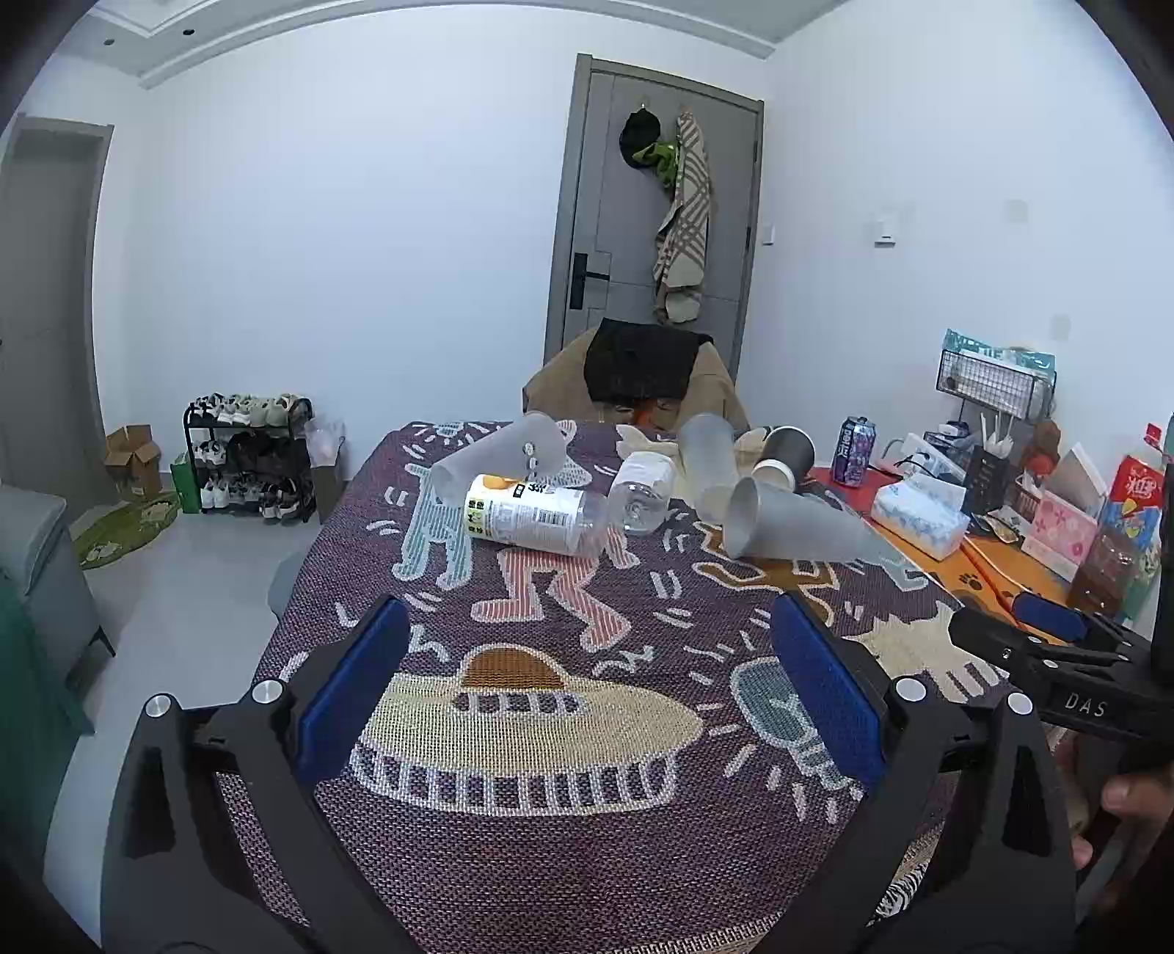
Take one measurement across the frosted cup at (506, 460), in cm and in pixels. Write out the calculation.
Actual size: about 16.7 cm
Endpoints: (439, 496), (562, 432)
Size in the image = sqrt((562 - 439)^2 + (496 - 432)^2) = 139 px
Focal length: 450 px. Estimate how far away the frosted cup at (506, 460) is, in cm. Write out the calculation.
Distance from the camera = focal length * actual size / size in the image = 450 * 16.7 / 139 = 54.1 cm
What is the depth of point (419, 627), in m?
0.313
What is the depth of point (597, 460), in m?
0.659
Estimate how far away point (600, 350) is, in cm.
119.0
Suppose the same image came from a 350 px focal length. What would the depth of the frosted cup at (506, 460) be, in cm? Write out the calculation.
Distance from the camera = focal length * actual size / size in the image = 350 * 16.7 / 139 = 42.1 cm
